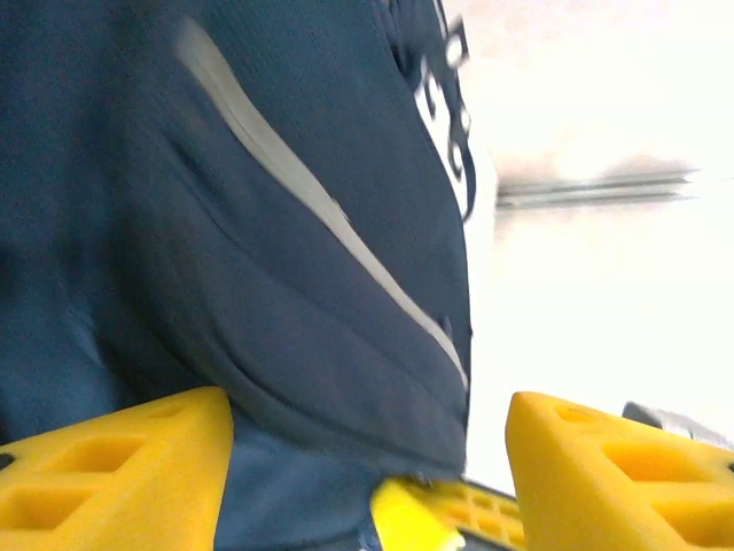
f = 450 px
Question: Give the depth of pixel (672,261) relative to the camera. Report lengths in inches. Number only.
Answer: 26.3

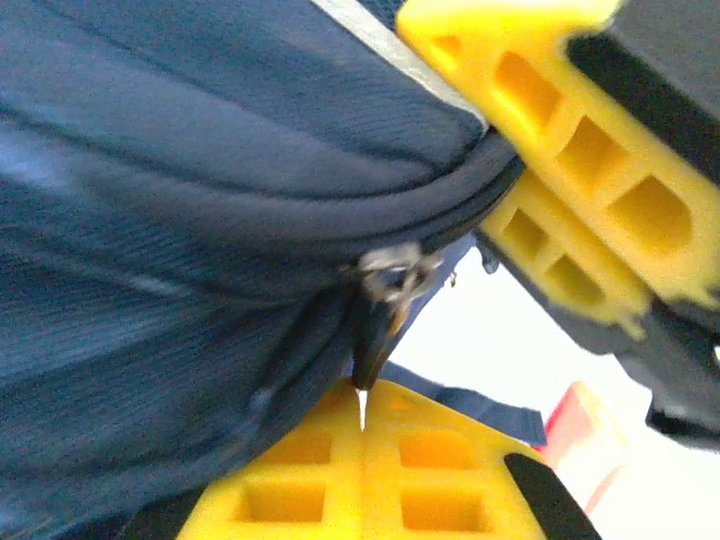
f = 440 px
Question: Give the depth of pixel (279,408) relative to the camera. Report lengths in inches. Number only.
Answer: 2.5

